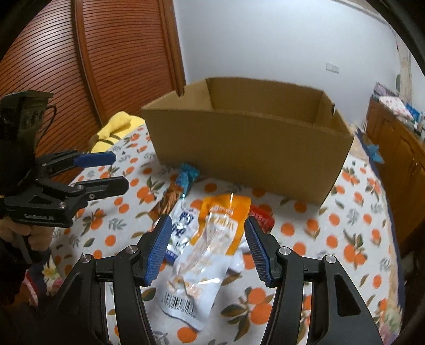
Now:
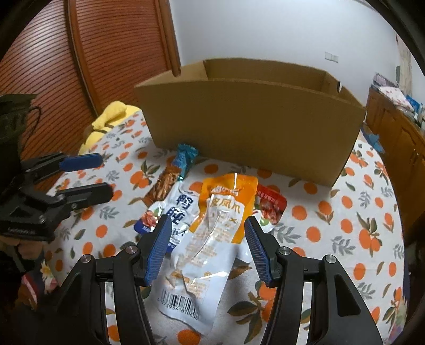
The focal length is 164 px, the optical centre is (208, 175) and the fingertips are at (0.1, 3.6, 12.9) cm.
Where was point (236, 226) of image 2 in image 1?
[230, 241]
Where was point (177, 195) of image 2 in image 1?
[180, 212]
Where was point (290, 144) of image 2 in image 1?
[281, 168]
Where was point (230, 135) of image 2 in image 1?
[228, 158]
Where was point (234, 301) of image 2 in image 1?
[226, 304]
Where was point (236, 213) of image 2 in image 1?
[230, 230]
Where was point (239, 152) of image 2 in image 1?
[236, 173]
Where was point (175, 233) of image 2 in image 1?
[177, 245]
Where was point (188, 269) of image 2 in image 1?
[188, 275]
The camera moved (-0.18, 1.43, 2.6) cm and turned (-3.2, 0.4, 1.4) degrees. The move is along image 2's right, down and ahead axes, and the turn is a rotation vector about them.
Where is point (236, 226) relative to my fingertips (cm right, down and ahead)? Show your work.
In image 1: (230, 241)
Lens distortion: small
With the camera's turn undone = (230, 241) rotated by (3.2, -0.4, -1.4) degrees = (230, 230)
Disparity in x = 230 - 236 = -6 px, too small to triangulate
Depth by eye ≈ 14.3 cm
Right of the camera ≈ 2.6 cm
Down from the camera ≈ 4.6 cm
Offset = (right, down, depth) - fingertips = (2.6, 4.6, 14.3) - (0.1, 3.6, 12.9) = (2.5, 1.0, 1.4) cm
Is that point where the fingertips would close? maybe
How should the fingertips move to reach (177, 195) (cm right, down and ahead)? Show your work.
In image 1: (180, 212)
Lens distortion: small
With the camera's turn undone = (180, 212) rotated by (3.2, -0.4, -1.4) degrees = (180, 203)
Disparity in y = 203 - 195 = 8 px, too small to triangulate
Depth by eye ≈ 18.5 cm
Right of the camera = (x - centre x) · depth / focal length = (177 - 208) · 18.5 / 164 = -3.5 cm
Down from the camera = (y - centre y) · depth / focal length = (195 - 175) · 18.5 / 164 = 2.3 cm
Offset = (right, down, depth) - fingertips = (-3.5, 2.3, 18.5) - (0.1, 3.6, 12.9) = (-3.6, -1.3, 5.6) cm
Is that point where the fingertips would close? no
